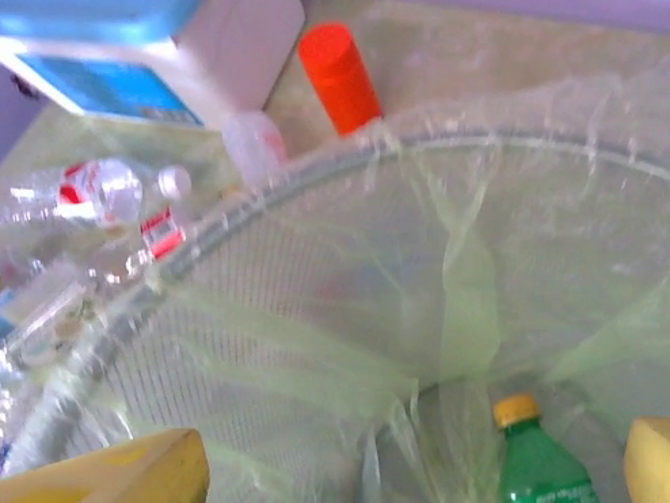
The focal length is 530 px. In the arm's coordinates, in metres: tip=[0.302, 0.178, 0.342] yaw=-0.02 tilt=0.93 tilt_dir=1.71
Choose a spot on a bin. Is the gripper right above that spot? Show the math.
Bin: at (578, 147)
Where the gripper would land: (508, 498)
Error right in the picture ≈ 0.045 m
Error up in the picture ≈ 0.091 m
Picture right, in the arm's axes = (cos(yaw), sin(yaw)) = (cos(-0.02), sin(-0.02)) = (1.000, -0.020)
Picture up, in the arm's axes = (-sin(yaw), cos(yaw)) = (0.020, 1.000)
Move = error right * picture right + error up * picture up = 0.045 * (1.000, -0.020) + 0.091 * (0.020, 1.000) = (0.047, 0.090) m
New position = tip + move = (0.302, 0.178) + (0.047, 0.090) = (0.349, 0.268) m
Distance to move = sqrt(0.047^2 + 0.090^2) = 0.102 m
Lined up (within 0.02 m)? 0.102 >= 0.02, so no
